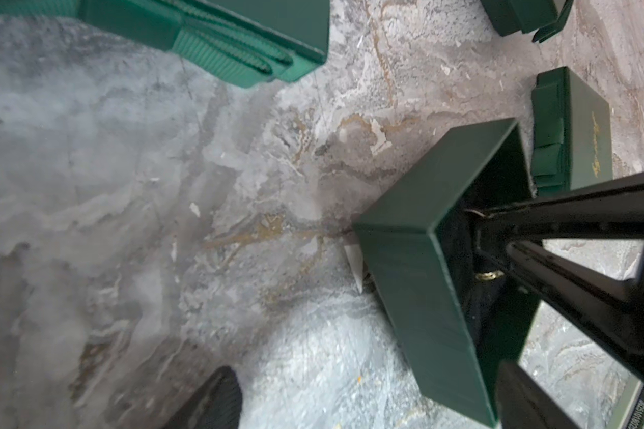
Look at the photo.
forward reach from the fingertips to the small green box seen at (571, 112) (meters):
0.156
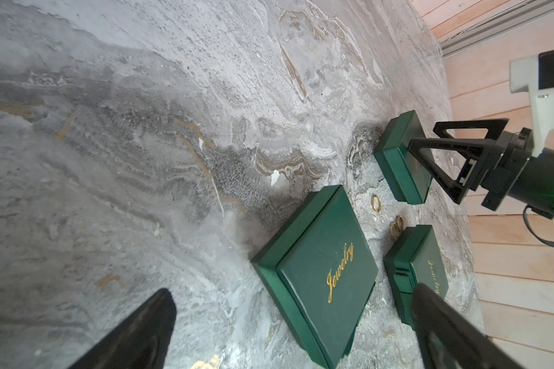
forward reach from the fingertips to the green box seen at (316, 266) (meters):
0.047
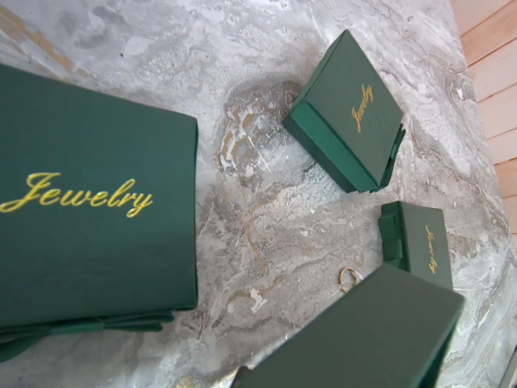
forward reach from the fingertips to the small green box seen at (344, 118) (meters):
0.135
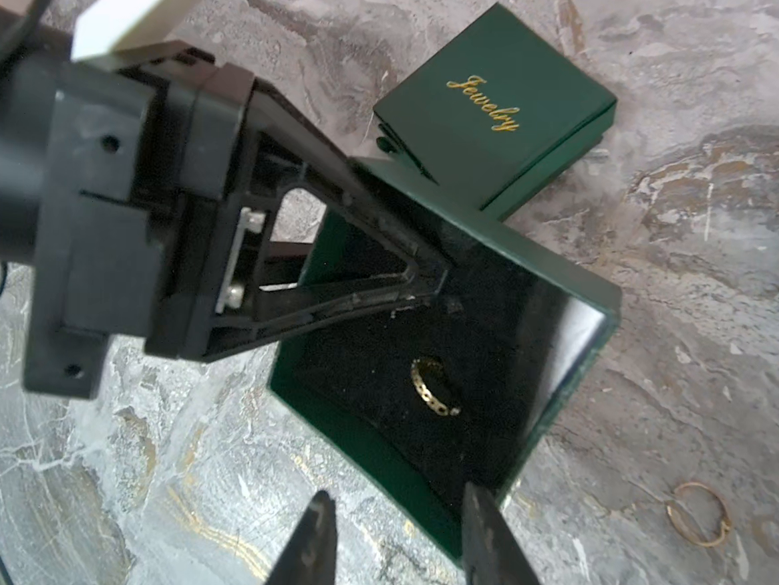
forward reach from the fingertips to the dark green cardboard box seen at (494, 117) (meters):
0.159
